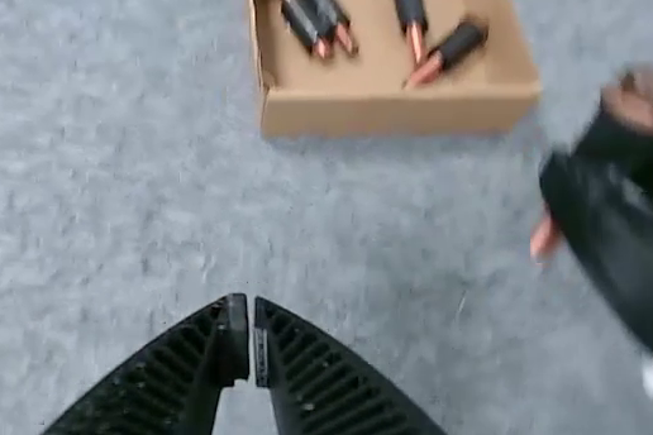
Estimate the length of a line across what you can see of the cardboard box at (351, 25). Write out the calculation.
Actual span ≈ 15.4 cm
Edge pixels: (252, 29), (516, 20)
Span in the image = √((516 - 252)² + (29 - 20)²) = 264 px
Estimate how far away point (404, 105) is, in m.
0.303
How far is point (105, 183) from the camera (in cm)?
31.0
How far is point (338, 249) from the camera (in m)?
0.297
